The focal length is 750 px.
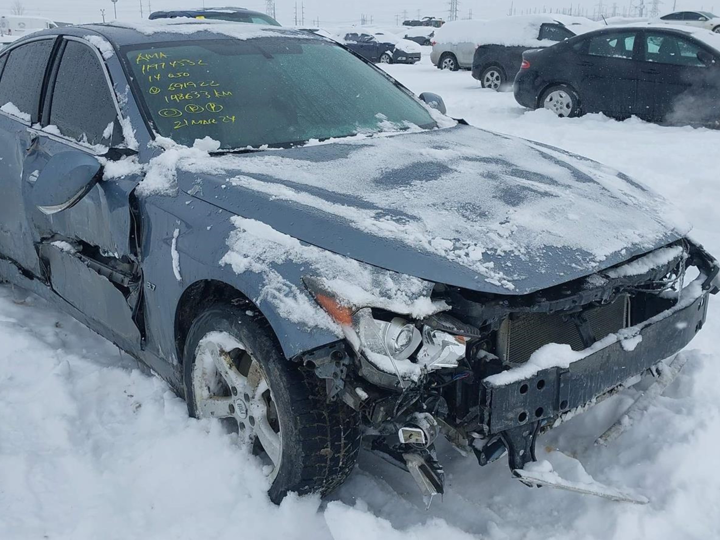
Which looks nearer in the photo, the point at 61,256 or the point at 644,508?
the point at 644,508

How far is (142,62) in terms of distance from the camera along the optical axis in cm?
339

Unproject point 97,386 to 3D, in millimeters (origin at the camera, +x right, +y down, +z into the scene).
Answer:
(-1236, 549, 3529)

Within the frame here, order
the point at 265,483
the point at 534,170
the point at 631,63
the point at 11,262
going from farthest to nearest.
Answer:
the point at 631,63
the point at 11,262
the point at 534,170
the point at 265,483

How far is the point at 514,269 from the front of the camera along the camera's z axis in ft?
7.78

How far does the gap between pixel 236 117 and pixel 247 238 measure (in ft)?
3.13

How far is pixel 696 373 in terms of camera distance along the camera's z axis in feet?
11.2

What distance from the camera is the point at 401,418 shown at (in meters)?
2.39

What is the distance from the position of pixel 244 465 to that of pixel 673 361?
1.97m

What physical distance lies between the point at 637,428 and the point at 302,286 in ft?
5.22

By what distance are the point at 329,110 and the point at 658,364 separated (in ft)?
6.18

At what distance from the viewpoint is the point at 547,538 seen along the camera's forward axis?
253 centimetres

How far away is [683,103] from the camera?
9.67 meters

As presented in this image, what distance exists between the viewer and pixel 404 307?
226 centimetres

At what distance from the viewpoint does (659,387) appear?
128 inches

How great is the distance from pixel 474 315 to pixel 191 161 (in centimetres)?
134

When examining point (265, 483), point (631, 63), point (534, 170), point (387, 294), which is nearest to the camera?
point (387, 294)

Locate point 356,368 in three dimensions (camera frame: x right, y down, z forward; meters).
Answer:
(-0.01, 0.30, 2.33)

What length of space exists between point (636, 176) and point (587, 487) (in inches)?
199

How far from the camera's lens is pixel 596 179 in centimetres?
337

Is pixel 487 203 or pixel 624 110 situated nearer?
pixel 487 203

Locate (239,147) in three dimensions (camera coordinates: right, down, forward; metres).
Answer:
(-0.51, -0.52, 3.17)
